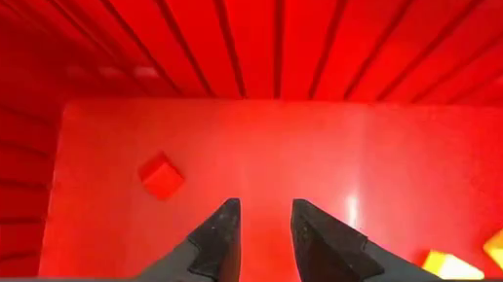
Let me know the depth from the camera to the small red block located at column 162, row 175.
11.9 in

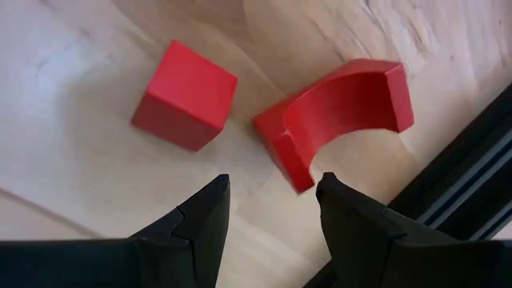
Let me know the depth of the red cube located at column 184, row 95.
3.8 in

